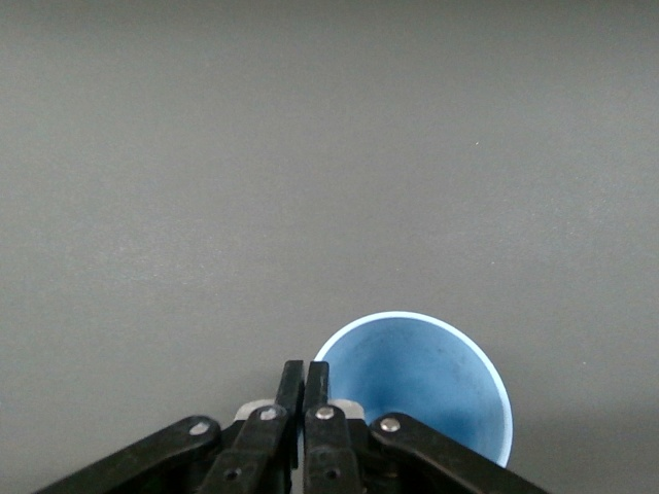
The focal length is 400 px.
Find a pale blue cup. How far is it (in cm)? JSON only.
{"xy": [406, 362], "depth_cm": 19.6}
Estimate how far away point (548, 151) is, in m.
0.287
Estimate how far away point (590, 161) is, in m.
0.285
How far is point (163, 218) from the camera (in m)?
0.278
